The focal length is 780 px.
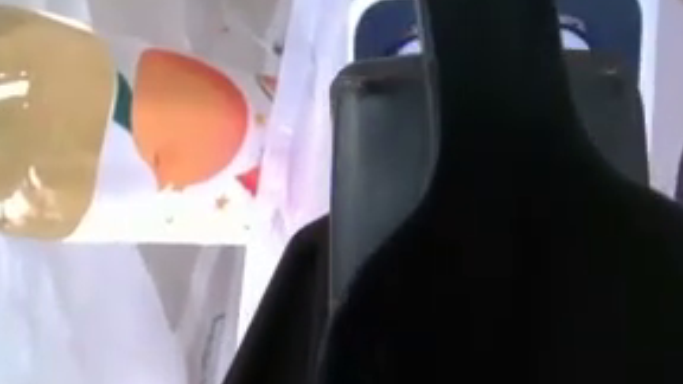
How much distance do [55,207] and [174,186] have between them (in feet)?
0.121

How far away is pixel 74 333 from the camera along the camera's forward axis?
11.87 inches

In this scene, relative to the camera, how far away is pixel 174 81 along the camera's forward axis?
23.6 cm

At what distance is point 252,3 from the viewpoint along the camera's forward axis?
1.119 feet

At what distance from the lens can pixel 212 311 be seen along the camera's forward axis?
13.89 inches

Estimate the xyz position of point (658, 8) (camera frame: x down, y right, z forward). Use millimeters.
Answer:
(-43, 75, 184)

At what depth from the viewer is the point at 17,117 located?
0.209m

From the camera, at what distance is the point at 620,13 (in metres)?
0.187

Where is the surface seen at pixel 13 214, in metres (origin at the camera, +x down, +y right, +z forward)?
(0.007, -0.087, 0.212)

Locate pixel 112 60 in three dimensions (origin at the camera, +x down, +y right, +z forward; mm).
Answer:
(-35, -62, 223)

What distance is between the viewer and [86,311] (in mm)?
308

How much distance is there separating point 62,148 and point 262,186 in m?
0.063

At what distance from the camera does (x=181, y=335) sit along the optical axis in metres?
0.353

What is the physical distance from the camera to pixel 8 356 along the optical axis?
277 mm
